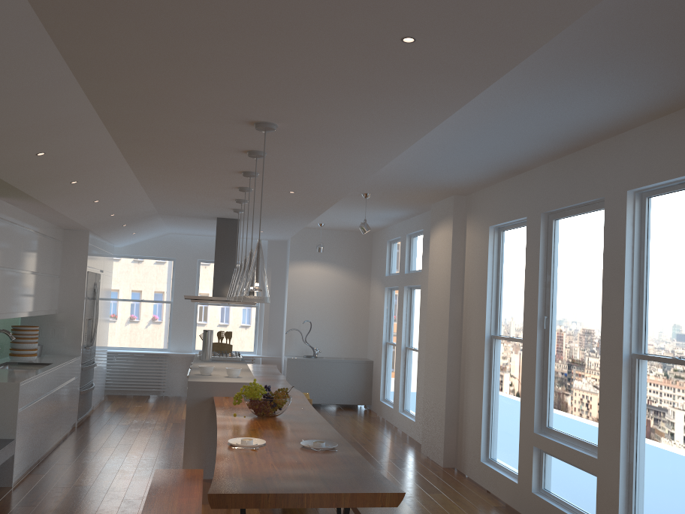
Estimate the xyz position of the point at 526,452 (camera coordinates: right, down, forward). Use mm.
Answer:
(1423, 1510, 5136)

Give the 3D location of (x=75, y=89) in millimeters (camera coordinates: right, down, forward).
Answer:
(-1284, -803, 3214)

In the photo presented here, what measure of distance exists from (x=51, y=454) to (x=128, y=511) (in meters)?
1.98

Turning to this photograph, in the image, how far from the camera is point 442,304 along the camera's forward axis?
686cm

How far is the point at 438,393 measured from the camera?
6.79 metres

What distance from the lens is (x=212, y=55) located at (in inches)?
107

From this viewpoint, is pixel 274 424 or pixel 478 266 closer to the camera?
pixel 274 424

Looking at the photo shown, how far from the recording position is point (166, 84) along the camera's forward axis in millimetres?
3098

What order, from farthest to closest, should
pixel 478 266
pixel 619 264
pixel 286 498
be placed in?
pixel 478 266 → pixel 619 264 → pixel 286 498

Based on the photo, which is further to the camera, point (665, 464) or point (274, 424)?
point (274, 424)

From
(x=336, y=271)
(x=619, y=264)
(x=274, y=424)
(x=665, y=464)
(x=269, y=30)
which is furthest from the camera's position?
(x=336, y=271)

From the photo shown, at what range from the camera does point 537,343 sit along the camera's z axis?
5089 millimetres

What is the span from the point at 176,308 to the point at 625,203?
306 inches

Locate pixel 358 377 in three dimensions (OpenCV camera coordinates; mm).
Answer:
(242, 1809, 9959)

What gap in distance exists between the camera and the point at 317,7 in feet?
7.29

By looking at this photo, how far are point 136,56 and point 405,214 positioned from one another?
5759mm

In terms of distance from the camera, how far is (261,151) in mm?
4367

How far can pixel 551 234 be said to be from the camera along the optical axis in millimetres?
5096

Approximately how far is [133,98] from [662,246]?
307 cm

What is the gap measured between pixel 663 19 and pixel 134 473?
521 cm

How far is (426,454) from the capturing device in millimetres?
7037

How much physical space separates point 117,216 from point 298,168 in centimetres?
324

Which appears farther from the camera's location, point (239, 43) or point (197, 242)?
point (197, 242)
